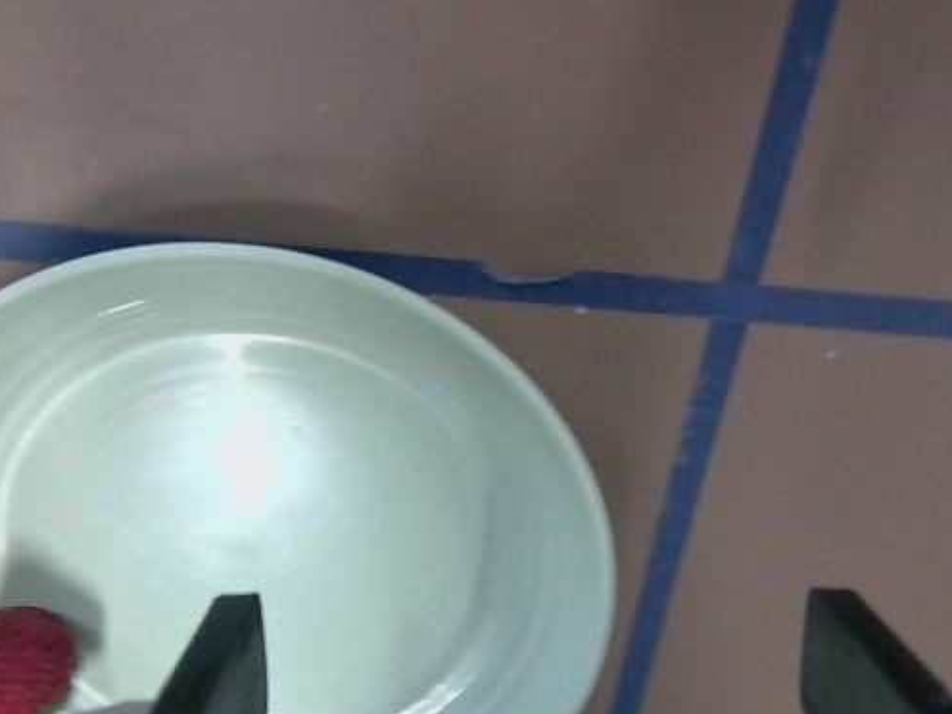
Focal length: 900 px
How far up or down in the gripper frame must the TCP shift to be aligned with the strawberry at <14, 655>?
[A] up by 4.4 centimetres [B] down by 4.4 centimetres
B

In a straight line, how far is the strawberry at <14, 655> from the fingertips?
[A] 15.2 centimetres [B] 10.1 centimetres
A

